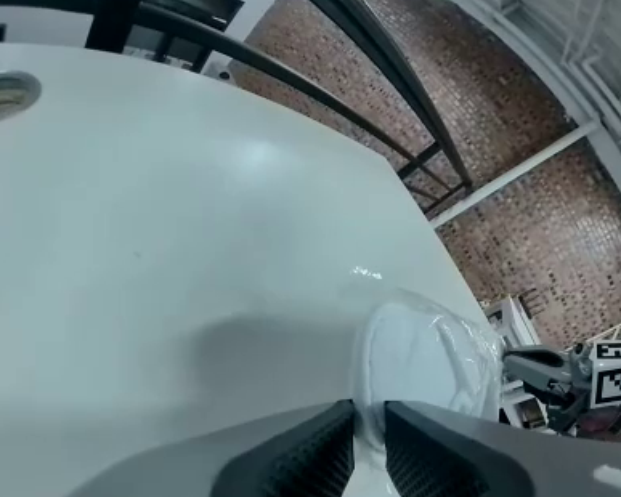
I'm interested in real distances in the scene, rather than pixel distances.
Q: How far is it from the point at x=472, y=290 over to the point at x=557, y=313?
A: 108 centimetres.
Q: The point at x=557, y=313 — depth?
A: 178 centimetres.
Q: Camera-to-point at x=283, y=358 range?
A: 14 centimetres.
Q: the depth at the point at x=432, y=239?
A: 52 centimetres.
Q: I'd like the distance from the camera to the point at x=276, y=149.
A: 28 centimetres.
